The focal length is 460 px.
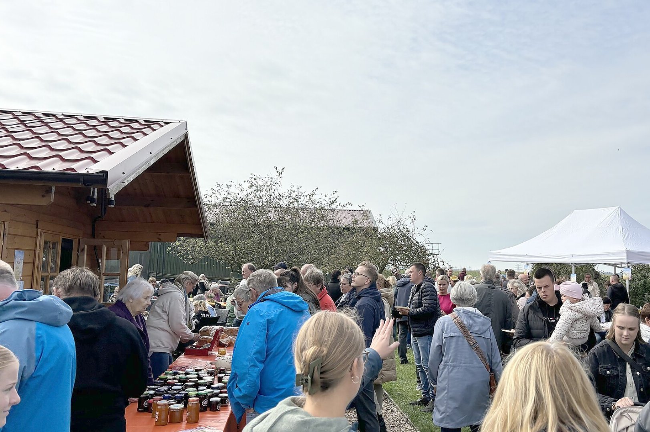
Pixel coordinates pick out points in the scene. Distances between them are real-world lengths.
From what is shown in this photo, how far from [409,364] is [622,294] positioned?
251 inches

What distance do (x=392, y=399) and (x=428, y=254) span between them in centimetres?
1076

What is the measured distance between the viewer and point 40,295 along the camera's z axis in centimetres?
248

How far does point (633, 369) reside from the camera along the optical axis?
3404mm

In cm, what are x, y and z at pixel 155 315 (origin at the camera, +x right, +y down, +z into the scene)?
(-193, 114, 529)

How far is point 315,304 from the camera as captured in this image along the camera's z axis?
5.31m

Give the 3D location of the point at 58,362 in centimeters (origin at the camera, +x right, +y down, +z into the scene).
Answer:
(-138, 76, 240)

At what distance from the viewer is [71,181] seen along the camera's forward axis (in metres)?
3.05

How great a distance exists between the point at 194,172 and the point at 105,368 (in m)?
3.13

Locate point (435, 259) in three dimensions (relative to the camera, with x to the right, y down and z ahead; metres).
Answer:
(4.28, 1.68, 17.94)

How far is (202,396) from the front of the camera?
376 centimetres

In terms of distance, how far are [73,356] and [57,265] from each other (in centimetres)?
347

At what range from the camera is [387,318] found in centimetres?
658

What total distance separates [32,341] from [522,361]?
228 centimetres

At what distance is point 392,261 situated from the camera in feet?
56.3

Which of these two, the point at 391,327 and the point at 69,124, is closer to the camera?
the point at 391,327

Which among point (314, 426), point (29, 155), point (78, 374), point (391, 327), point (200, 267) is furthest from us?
point (200, 267)

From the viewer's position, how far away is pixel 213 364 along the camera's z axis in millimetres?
5266

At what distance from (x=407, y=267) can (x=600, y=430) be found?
15.8m

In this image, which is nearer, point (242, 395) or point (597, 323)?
point (242, 395)

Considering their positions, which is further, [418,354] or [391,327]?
[418,354]

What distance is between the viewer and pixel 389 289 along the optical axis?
8789 millimetres

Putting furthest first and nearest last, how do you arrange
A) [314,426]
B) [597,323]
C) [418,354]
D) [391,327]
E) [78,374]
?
1. [418,354]
2. [597,323]
3. [78,374]
4. [391,327]
5. [314,426]
